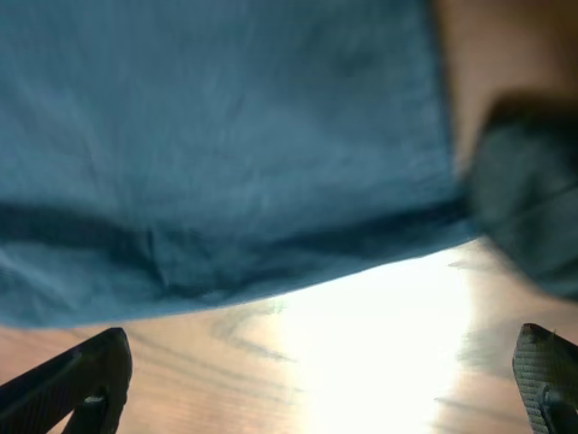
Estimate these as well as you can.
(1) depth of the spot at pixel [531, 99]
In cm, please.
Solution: Maybe 13.4 centimetres.
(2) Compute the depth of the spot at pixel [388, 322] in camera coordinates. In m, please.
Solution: Depth: 0.189 metres.
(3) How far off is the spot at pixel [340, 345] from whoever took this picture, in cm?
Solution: Its depth is about 20.4 centimetres.
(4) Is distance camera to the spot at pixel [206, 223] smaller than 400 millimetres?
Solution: Yep.
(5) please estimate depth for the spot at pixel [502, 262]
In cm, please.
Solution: 15.8 centimetres from the camera.
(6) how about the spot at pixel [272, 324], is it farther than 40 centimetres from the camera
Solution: Nope.
